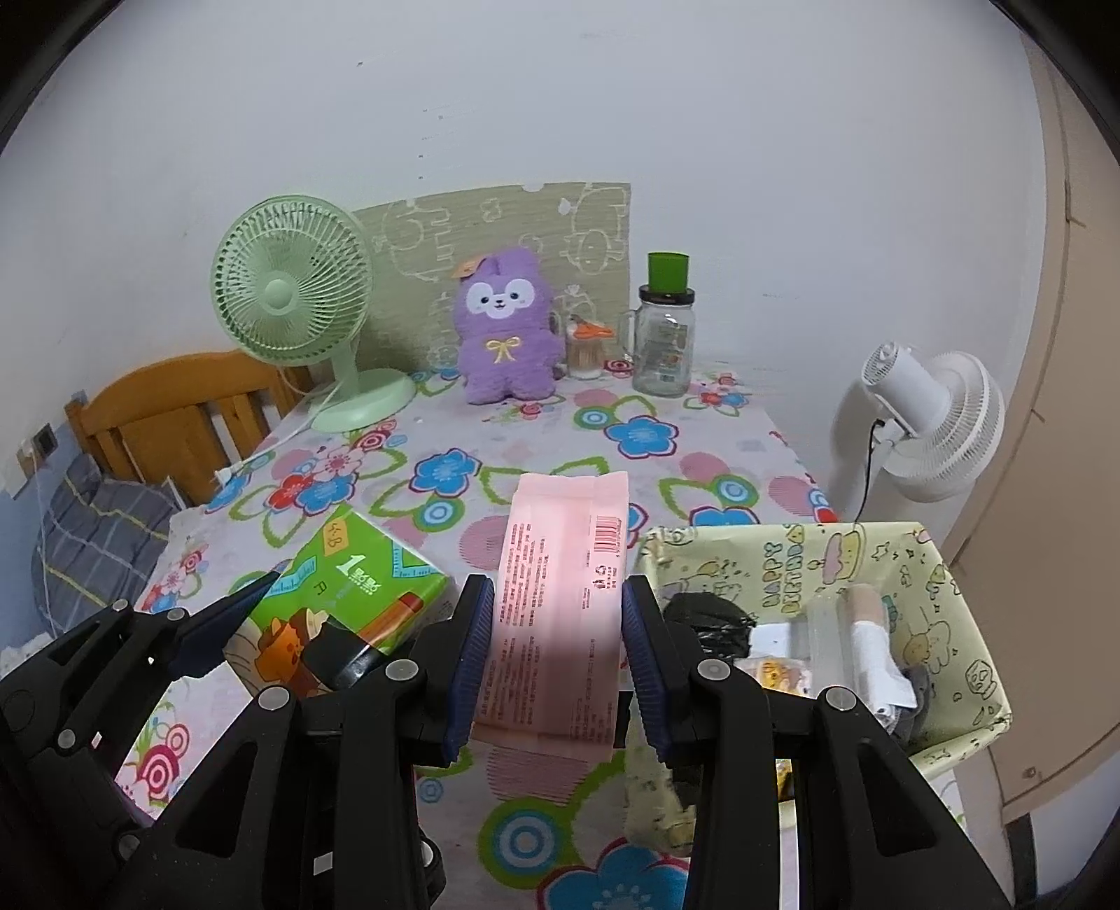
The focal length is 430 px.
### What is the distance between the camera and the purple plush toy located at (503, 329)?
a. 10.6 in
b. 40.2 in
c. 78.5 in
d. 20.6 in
d

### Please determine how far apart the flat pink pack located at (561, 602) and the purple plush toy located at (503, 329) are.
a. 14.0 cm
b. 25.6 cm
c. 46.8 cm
c

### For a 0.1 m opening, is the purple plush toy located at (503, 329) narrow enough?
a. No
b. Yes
a

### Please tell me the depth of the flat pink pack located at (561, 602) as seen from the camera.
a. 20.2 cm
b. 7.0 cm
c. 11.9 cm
c

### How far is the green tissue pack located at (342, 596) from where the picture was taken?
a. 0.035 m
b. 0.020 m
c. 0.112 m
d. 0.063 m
c

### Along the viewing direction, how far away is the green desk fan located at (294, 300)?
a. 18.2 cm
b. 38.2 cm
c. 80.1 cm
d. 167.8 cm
b

